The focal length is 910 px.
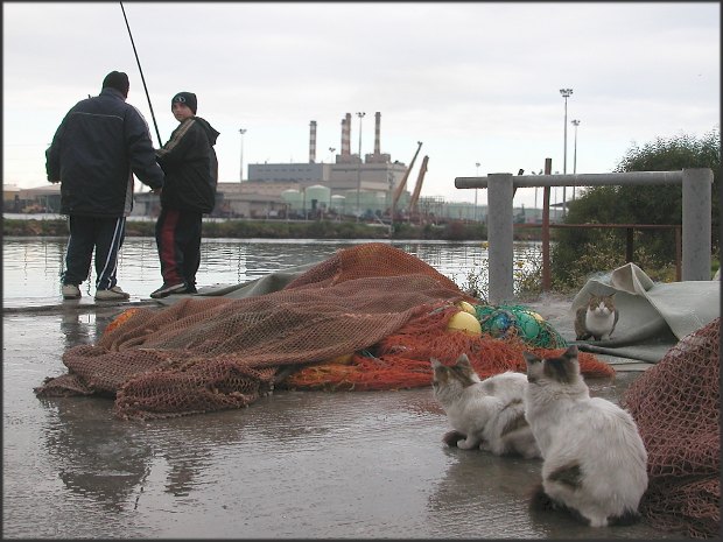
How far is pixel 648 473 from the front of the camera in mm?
3600

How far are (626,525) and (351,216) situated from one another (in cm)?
7614

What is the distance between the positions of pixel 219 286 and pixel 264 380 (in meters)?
4.31

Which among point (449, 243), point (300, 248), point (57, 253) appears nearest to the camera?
point (57, 253)

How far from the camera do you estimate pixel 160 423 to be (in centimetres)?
462

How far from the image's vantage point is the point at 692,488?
11.5 ft

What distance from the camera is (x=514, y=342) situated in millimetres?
6121

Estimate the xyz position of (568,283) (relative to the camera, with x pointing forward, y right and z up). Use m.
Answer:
(13.53, 3.07, -0.19)

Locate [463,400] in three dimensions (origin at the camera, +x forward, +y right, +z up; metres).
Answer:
(4.27, 0.48, -0.61)

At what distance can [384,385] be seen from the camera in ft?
18.1

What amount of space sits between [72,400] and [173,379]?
650 millimetres

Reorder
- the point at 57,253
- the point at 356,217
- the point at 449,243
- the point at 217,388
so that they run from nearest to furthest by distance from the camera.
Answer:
the point at 217,388, the point at 57,253, the point at 449,243, the point at 356,217

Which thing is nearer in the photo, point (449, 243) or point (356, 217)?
point (449, 243)

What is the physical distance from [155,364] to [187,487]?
6.13 ft

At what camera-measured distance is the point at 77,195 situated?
914 centimetres

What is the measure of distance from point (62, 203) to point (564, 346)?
533cm

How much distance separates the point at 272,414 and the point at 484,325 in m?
2.24

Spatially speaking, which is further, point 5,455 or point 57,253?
point 57,253

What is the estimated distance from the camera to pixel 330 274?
25.8 ft

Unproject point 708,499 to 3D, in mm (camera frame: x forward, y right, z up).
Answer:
(3430, 1304, -859)

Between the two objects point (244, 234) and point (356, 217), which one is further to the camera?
point (356, 217)

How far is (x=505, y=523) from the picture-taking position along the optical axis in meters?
3.26

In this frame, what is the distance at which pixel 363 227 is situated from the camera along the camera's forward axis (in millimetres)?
43031
